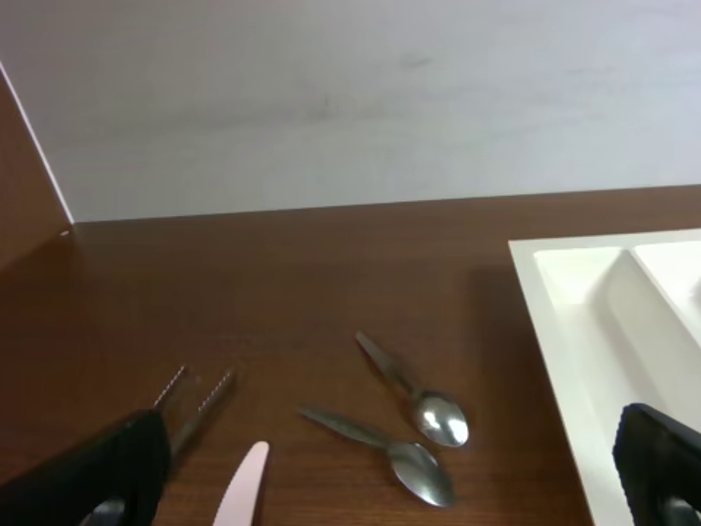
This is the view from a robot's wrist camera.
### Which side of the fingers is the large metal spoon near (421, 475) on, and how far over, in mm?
Right: 15 millimeters

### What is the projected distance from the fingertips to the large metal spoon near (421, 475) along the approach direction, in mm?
117 millimeters

